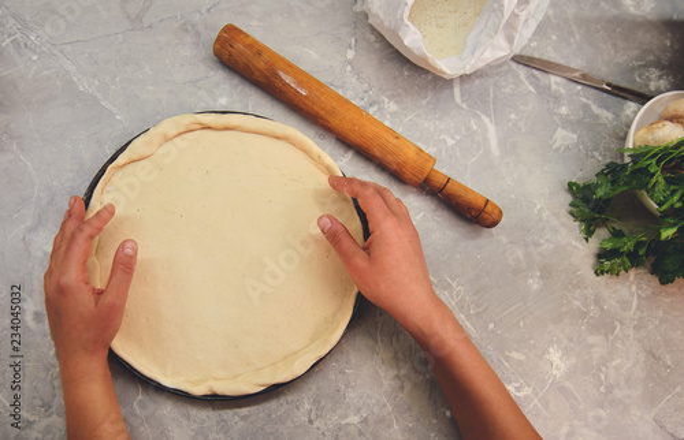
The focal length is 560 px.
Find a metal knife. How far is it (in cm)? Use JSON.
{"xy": [582, 78], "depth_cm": 68.7}
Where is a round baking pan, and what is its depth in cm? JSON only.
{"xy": [212, 395], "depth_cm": 54.7}
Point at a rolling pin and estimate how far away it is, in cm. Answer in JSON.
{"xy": [348, 120], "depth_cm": 61.6}
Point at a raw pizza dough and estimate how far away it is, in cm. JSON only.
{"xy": [225, 253], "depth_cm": 56.4}
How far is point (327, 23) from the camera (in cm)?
68.2
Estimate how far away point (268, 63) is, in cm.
61.7
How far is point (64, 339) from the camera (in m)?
0.515
